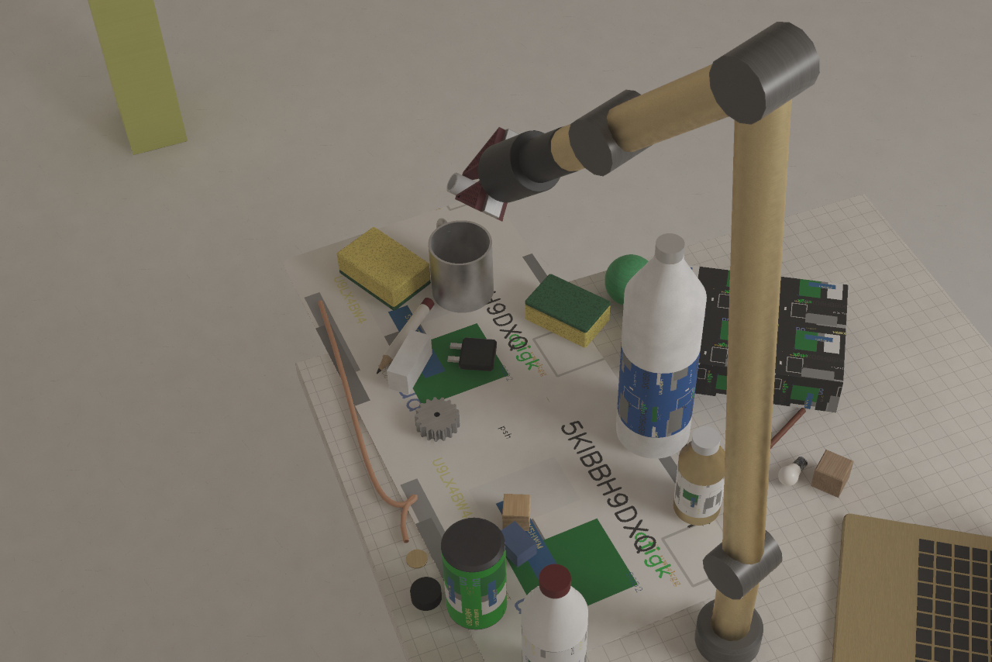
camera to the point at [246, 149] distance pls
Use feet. 10.8 feet
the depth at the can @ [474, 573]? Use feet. 4.7 feet
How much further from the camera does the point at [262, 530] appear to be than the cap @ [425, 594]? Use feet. 3.4 feet
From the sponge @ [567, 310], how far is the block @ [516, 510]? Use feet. 1.0 feet
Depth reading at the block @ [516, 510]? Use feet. 5.2 feet
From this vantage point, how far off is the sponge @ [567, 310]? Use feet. 5.9 feet
